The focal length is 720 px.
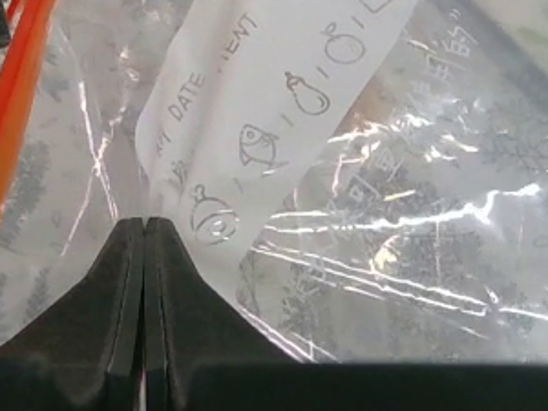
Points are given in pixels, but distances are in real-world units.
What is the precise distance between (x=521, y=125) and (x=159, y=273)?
239mm

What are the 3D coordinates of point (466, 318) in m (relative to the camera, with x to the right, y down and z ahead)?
(0.073, 0.043, 0.297)

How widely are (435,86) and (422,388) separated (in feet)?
0.951

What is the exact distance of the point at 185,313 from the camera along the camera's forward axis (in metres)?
0.094

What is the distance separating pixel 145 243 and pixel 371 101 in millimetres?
202

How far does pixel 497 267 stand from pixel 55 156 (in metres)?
0.184

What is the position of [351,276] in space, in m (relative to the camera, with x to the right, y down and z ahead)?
(0.030, 0.028, 0.296)

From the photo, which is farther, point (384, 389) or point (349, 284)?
point (349, 284)

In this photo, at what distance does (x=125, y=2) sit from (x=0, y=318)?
0.147 m

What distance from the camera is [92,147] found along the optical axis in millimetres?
297

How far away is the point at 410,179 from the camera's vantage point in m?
0.305

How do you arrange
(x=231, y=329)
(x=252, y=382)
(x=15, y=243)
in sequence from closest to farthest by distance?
1. (x=252, y=382)
2. (x=231, y=329)
3. (x=15, y=243)

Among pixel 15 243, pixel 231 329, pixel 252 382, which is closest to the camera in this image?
pixel 252 382

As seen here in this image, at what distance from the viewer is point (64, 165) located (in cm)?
29.5

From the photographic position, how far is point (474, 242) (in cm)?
30.2

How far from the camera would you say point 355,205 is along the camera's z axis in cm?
30.1

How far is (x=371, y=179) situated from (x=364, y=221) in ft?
0.058

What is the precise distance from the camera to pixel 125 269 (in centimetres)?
11.0

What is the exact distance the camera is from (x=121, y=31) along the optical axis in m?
0.308

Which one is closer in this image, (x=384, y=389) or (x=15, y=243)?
(x=384, y=389)

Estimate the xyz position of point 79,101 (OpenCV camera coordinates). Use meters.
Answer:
(-0.084, -0.045, 0.300)

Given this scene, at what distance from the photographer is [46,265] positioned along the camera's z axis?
287 millimetres
